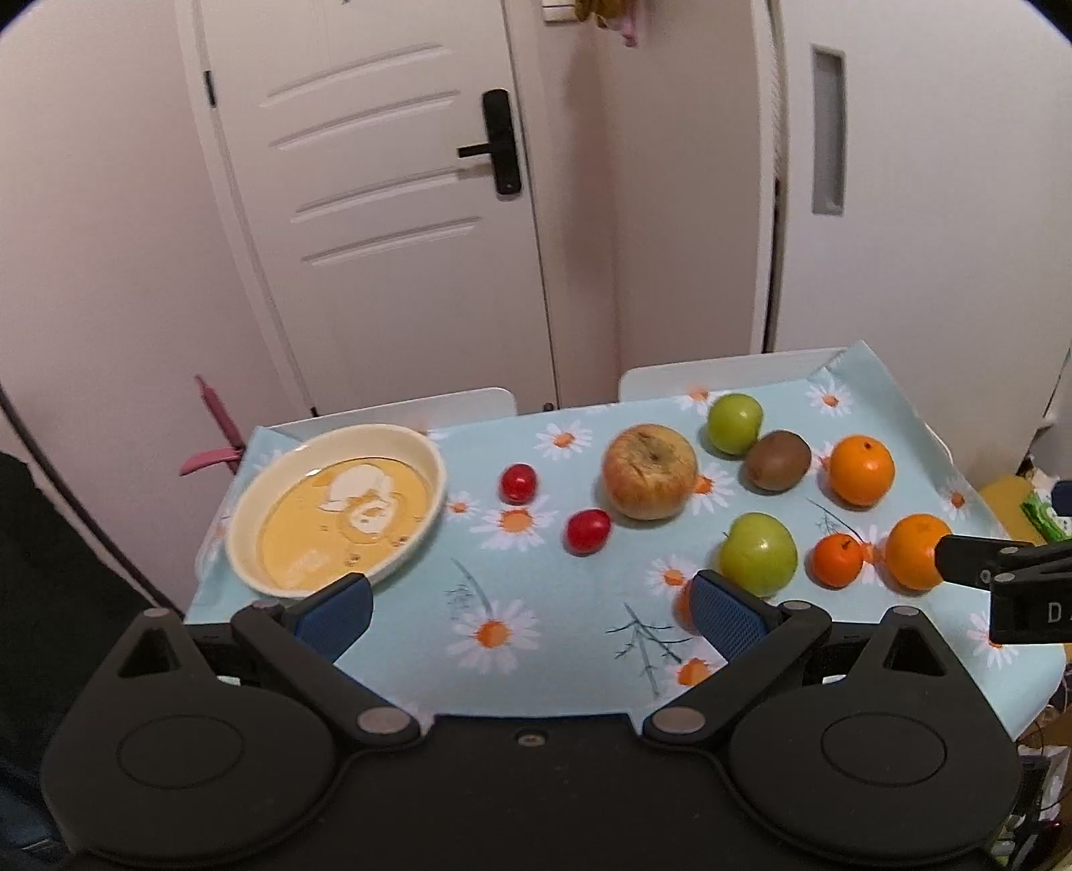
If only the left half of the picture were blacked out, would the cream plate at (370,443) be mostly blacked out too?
yes
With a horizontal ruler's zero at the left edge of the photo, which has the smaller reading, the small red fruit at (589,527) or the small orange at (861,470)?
the small red fruit
